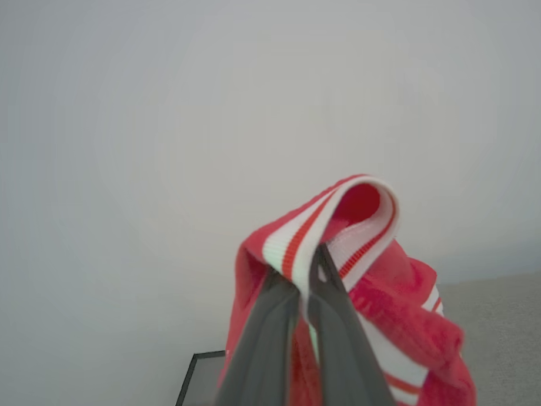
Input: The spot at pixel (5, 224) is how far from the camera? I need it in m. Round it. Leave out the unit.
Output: 0.54
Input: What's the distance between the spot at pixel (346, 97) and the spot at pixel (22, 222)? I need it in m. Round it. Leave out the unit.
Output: 0.61
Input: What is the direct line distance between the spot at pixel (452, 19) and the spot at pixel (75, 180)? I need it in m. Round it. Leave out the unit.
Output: 0.65
